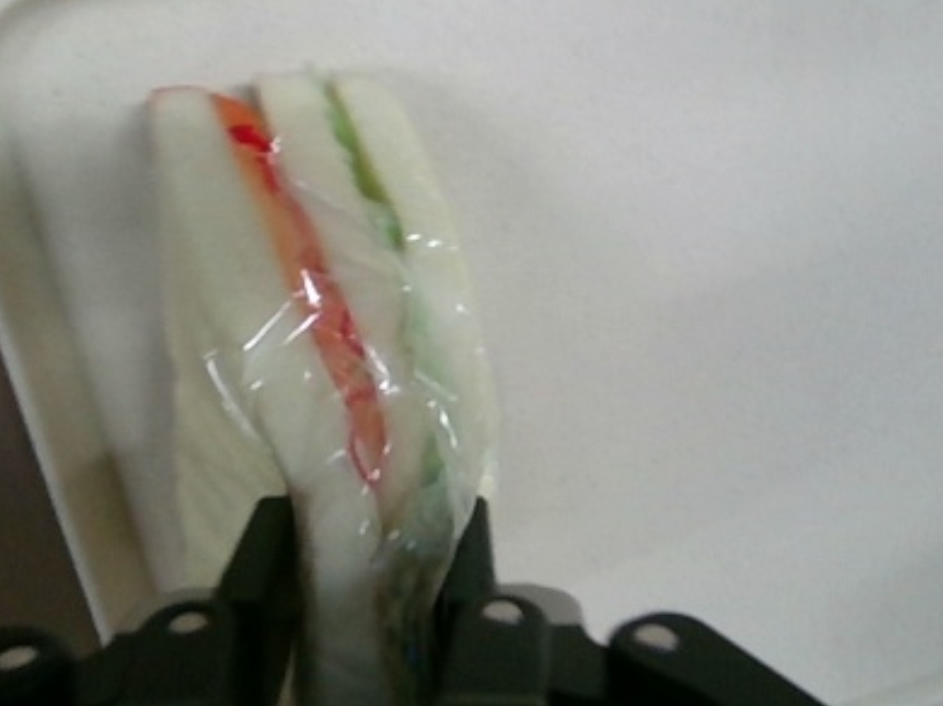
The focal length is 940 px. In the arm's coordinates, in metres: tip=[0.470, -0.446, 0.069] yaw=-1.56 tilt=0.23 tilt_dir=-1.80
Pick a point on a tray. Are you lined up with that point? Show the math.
Tray: pixel (806, 114)
Going straight down, the gripper lands at: (386, 379)
Error right in the image: about 0.109 m
Error up in the image: about 0.061 m
Image right, in the arm's axes = (cos(yaw), sin(yaw)) = (cos(-1.56), sin(-1.56)) = (0.011, -1.000)
Image up, in the arm's axes = (-sin(yaw), cos(yaw)) = (1.000, 0.011)
Move = error right * image right + error up * image up = 0.109 * (0.011, -1.000) + 0.061 * (1.000, 0.011) = (0.062, -0.108) m
Goal = tip + move = (0.470, -0.446) + (0.062, -0.108) = (0.532, -0.554) m
Length of the move = sqrt(0.062^2 + (-0.108)^2) = 0.125 m
Lined up (within 0.02 m)? 0.125 >= 0.02, so no
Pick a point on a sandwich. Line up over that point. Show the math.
Sandwich: pixel (325, 359)
Going straight down, the gripper lands at: (386, 379)
Error right in the image: about -0.017 m
Error up in the image: about 0.037 m
Image right, in the arm's axes = (cos(yaw), sin(yaw)) = (cos(-1.56), sin(-1.56)) = (0.011, -1.000)
Image up, in the arm's axes = (-sin(yaw), cos(yaw)) = (1.000, 0.011)
Move = error right * image right + error up * image up = -0.017 * (0.011, -1.000) + 0.037 * (1.000, 0.011) = (0.037, 0.017) m
Goal = tip + move = (0.470, -0.446) + (0.037, 0.017) = (0.507, -0.429) m
Length of the move = sqrt(0.037^2 + 0.017^2) = 0.041 m
Lined up to begin with (within 0.02 m)? 0.041 >= 0.02, so no
